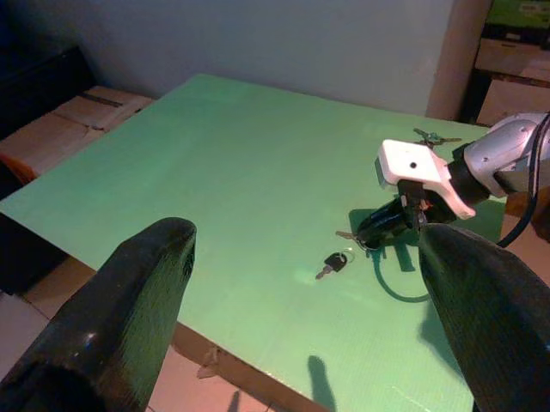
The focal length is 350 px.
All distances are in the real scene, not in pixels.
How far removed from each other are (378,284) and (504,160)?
0.167 metres

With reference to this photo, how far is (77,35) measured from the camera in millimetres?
868

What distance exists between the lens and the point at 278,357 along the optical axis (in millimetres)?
323

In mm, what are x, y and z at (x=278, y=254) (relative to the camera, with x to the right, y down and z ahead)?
(-1, 52, 402)

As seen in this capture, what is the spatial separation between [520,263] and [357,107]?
1.875ft

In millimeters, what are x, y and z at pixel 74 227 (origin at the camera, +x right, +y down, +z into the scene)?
(-267, 22, 450)

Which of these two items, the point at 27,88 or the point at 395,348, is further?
the point at 27,88

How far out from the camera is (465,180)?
12.03 inches

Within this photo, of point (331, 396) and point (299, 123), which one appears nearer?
point (331, 396)

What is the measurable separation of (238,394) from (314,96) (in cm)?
67.9

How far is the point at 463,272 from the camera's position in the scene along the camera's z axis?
0.257 feet

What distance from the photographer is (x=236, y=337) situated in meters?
0.338

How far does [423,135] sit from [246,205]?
0.300 meters

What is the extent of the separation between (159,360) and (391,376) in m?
0.283

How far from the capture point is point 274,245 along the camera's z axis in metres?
0.411

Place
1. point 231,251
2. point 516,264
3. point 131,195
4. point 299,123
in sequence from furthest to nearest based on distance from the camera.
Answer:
1. point 299,123
2. point 131,195
3. point 231,251
4. point 516,264

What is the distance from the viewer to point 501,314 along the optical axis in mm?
66

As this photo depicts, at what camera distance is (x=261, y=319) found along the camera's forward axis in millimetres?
349

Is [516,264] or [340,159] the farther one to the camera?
[340,159]

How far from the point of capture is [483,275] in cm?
7.1

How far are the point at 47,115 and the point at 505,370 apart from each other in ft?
3.395

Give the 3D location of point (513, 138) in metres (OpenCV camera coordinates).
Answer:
(0.188, -0.058, 0.279)

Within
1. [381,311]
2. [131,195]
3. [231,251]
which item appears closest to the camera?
[381,311]
